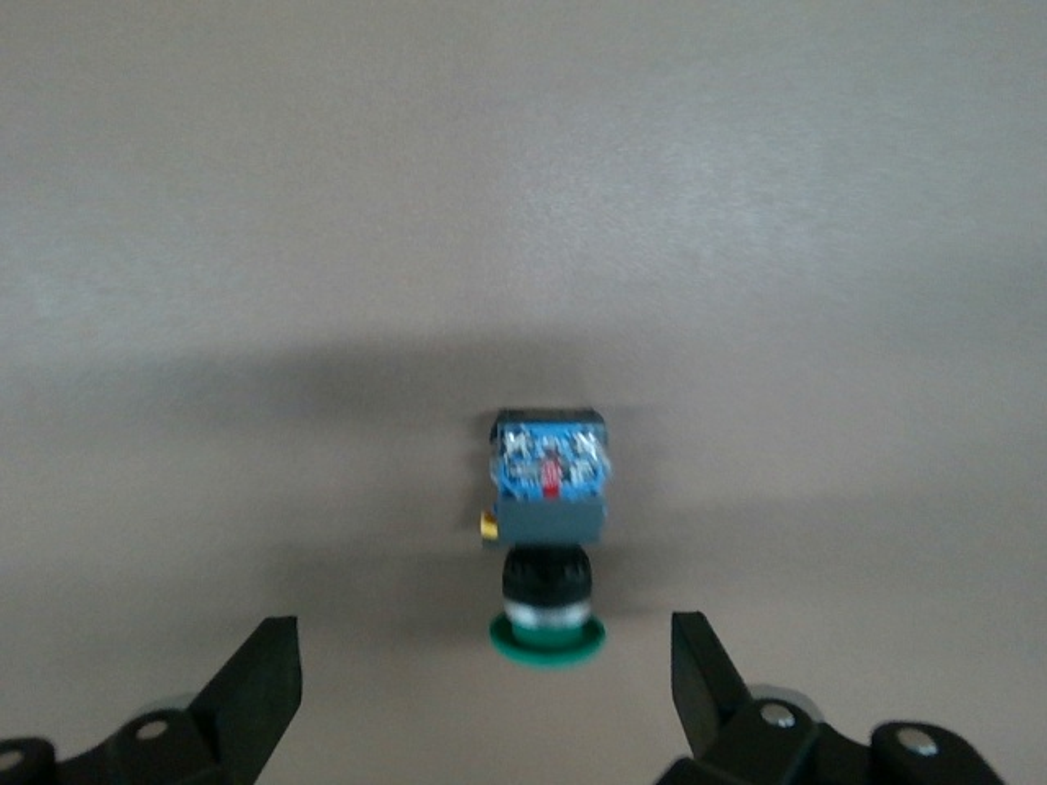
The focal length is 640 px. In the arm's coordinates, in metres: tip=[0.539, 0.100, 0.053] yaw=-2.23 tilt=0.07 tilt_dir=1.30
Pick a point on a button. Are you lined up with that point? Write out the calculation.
Button: at (550, 525)
Where the gripper would land: (497, 575)
Gap right in the image ≈ 0.016 m
Gap up in the image ≈ 0.017 m
Image right, in the arm's axes = (cos(yaw), sin(yaw)) = (cos(-2.23), sin(-2.23)) = (-0.612, -0.790)
Image up, in the arm's axes = (-sin(yaw), cos(yaw)) = (0.790, -0.612)
Move = gap right * image right + gap up * image up = 0.016 * (-0.612, -0.790) + 0.017 * (0.790, -0.612) = (0.004, -0.023) m
Target = tip + move = (0.539, 0.100) + (0.004, -0.023) = (0.543, 0.077) m
Length of the move = sqrt(0.004^2 + (-0.023)^2) = 0.023 m
Lined up (within 0.02 m)? 0.023 >= 0.02, so no
